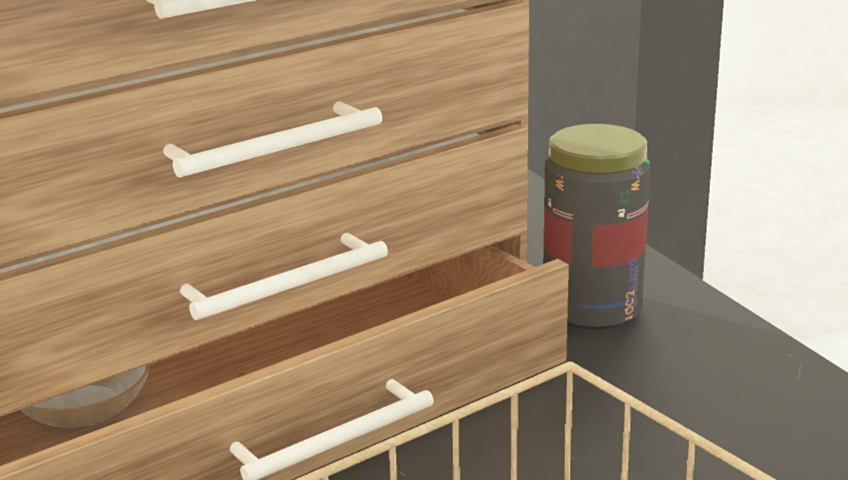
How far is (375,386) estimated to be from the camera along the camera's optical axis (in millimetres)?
856

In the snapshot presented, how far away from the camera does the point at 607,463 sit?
2.820 ft

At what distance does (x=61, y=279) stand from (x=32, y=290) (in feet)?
0.06

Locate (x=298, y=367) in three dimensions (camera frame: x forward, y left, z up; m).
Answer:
(0.809, 0.081, -0.082)

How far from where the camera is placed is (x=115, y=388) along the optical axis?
0.94 m

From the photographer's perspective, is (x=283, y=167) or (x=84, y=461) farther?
(x=283, y=167)

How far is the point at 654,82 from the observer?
2.19 metres

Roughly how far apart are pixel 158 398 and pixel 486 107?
0.32m

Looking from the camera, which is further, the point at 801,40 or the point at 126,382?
the point at 801,40

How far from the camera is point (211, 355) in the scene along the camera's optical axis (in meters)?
0.99

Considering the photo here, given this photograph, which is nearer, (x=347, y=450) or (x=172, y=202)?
(x=172, y=202)

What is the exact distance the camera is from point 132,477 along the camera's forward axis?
0.76 metres

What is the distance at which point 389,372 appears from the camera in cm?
85.9

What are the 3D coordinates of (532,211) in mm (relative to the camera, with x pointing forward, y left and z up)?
(1253, -108, 28)

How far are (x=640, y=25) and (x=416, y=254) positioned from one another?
133.2 centimetres

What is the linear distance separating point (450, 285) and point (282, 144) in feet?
1.07

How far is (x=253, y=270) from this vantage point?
0.82 m
